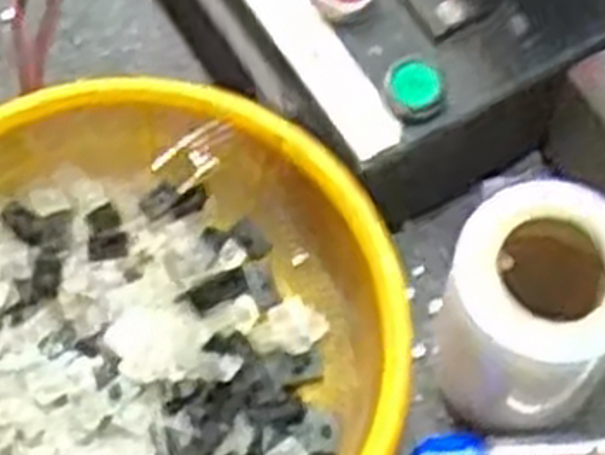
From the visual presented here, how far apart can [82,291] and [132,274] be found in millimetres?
24

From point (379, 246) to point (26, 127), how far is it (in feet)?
0.562

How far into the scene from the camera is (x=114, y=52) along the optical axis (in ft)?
2.209

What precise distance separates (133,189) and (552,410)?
215 mm

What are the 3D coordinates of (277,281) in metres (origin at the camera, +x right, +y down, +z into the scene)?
(-0.012, 0.025, 0.603)

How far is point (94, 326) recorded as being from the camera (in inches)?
23.03

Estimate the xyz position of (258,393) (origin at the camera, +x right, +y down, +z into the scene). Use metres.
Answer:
(-0.019, 0.072, 0.572)

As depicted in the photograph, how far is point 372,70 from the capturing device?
0.583 meters

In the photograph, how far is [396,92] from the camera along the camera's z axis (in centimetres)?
57.5

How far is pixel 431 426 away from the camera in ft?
1.943

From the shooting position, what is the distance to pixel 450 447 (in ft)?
1.912

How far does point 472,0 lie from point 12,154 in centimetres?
22.2

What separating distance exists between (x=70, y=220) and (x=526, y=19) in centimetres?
22.8

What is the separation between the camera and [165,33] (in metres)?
0.669

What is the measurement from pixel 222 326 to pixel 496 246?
133 millimetres

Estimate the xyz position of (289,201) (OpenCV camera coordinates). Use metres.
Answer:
(-0.006, -0.012, 0.621)

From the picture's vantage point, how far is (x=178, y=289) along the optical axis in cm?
59.3

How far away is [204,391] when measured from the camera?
56.9cm
